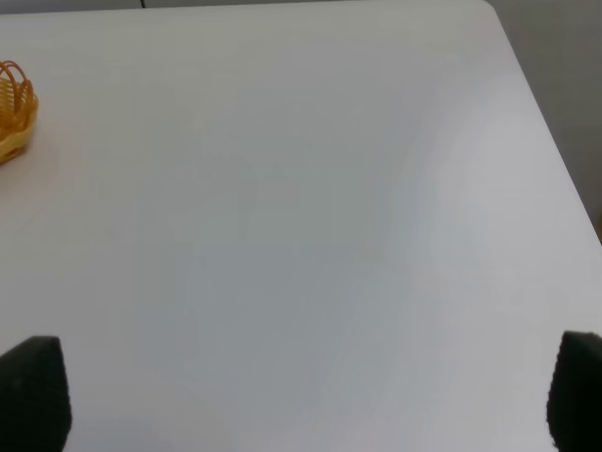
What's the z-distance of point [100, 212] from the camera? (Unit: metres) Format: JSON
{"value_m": 0.485}

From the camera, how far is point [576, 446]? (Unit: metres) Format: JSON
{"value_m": 0.113}

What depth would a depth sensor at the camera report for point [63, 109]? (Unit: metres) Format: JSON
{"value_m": 0.570}

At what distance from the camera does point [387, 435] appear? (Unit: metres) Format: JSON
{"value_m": 0.365}

